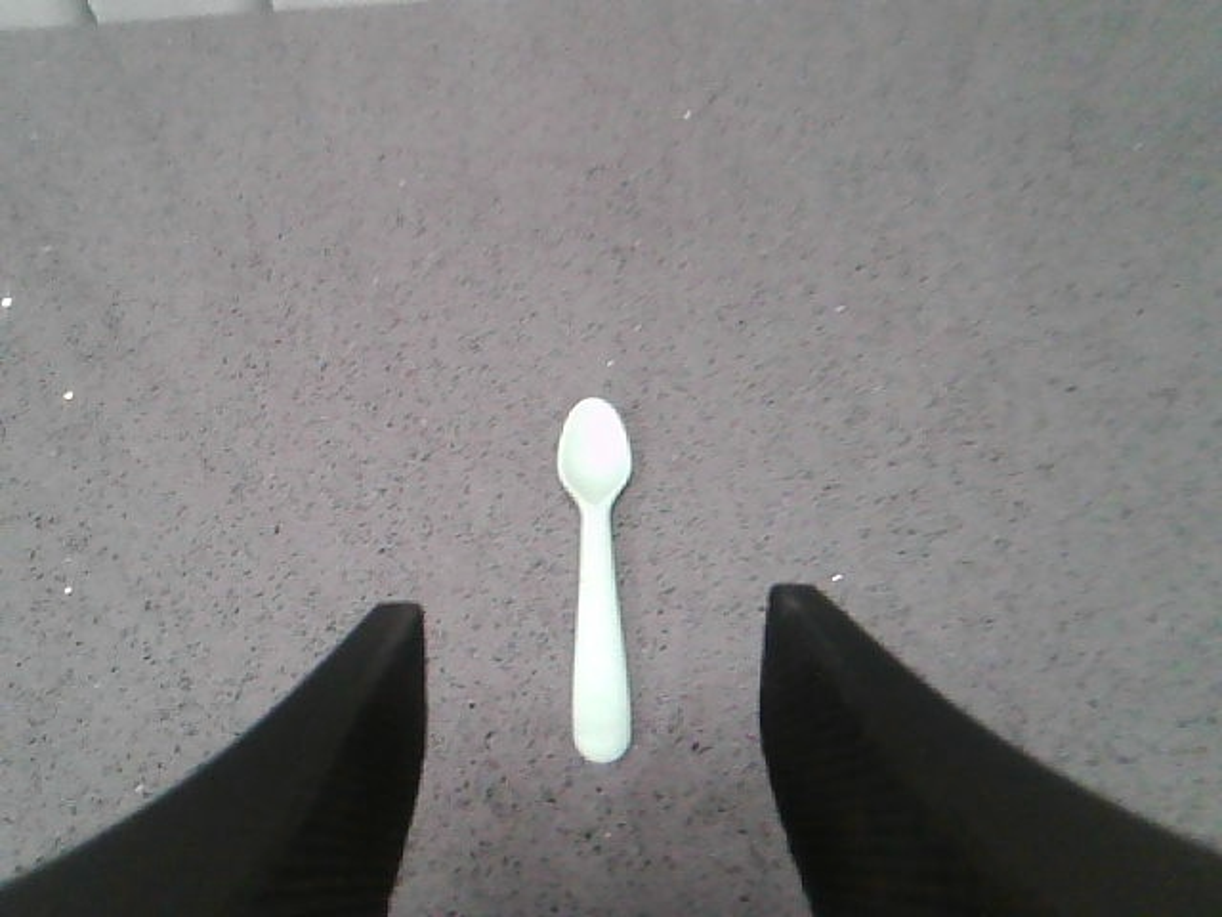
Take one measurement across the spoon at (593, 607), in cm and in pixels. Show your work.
True span ≈ 15.8 cm
Edges: (593, 398), (593, 761)
Span in the image = 761 - 398 = 363 px
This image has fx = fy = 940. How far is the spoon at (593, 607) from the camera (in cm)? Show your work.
Distance from the camera = focal length · true span / span in the image = 940 · 15.8 / 363 = 40.9 cm
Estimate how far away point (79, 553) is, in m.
0.407
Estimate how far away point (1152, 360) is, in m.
0.443
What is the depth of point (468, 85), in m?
0.582
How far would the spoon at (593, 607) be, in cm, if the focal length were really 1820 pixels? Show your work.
Distance from the camera = focal length · true span / span in the image = 1820 · 15.8 / 363 = 79.2 cm
